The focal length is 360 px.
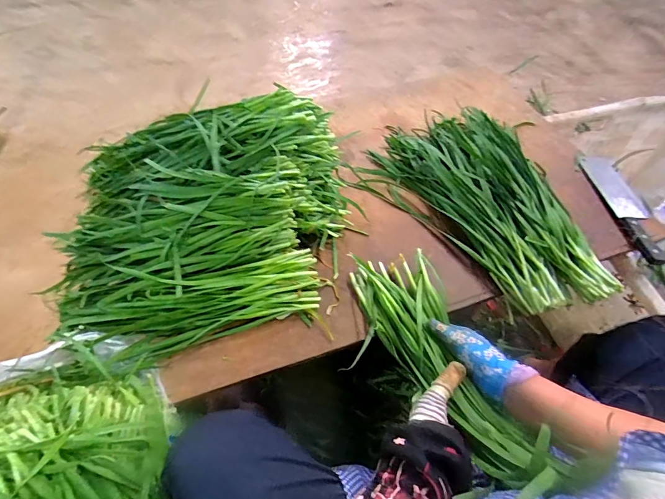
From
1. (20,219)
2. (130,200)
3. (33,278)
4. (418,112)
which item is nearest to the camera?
(130,200)

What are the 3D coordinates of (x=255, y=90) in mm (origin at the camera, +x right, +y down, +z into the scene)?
(-314, -653, 1469)

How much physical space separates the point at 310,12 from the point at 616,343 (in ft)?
5.97

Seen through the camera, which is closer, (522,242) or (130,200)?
(522,242)

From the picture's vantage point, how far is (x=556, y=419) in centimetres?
39.8

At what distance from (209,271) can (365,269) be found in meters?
0.24

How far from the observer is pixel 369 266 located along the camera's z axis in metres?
0.57

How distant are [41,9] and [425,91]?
205.1 cm

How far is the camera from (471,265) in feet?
1.95

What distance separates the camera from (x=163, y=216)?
0.58m

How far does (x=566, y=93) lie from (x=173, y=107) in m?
1.54

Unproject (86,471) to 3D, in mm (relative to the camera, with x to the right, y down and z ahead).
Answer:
(-260, 235, 378)

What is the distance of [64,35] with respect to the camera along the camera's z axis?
1587mm

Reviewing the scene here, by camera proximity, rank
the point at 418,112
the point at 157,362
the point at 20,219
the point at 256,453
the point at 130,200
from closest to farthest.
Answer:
the point at 256,453, the point at 157,362, the point at 130,200, the point at 418,112, the point at 20,219

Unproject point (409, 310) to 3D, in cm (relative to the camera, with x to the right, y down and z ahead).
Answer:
(11.1, 8.9, 52.2)

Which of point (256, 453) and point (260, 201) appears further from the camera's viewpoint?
point (260, 201)

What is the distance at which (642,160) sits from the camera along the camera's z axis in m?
0.93

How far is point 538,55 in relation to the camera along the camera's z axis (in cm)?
155.0

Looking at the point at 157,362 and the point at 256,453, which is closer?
the point at 256,453

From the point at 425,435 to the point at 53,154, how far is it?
59.17 inches

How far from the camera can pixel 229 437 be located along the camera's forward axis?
410 millimetres

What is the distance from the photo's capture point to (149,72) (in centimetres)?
148.1

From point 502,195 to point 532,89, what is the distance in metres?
1.16
